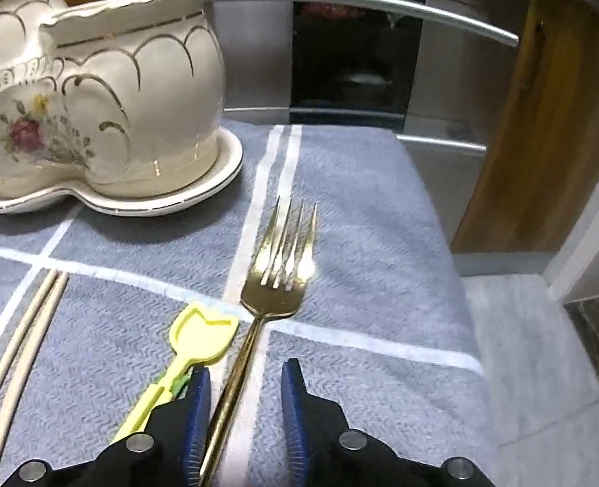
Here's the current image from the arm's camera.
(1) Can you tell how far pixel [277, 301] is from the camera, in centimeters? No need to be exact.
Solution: 15 cm.
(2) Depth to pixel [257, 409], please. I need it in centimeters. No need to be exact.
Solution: 12 cm.
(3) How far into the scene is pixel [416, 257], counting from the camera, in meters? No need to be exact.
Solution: 0.18 m.
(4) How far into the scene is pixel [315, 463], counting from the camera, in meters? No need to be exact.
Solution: 0.07 m.
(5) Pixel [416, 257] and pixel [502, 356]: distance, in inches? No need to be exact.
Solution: 29 in.
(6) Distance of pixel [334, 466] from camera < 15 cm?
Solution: Yes.
